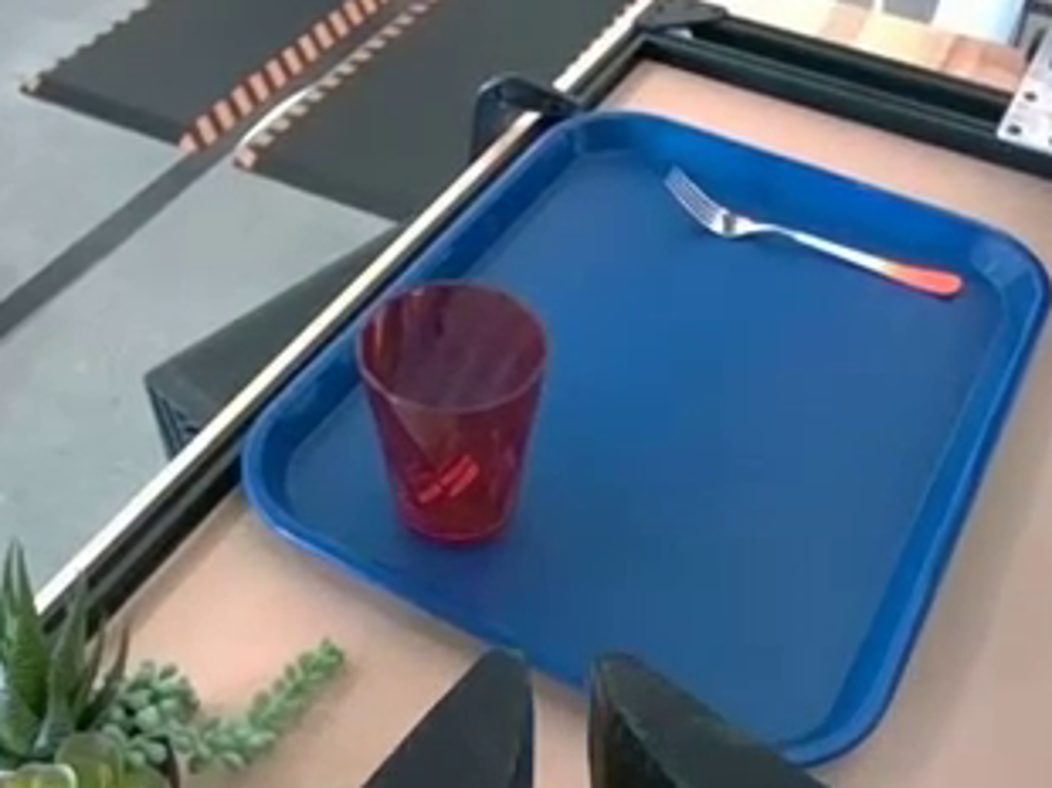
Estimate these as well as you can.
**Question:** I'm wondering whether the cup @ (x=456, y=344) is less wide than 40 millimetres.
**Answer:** no

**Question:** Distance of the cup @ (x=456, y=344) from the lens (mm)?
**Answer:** 561

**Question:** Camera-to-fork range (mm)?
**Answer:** 783

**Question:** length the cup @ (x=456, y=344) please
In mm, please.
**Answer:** 133

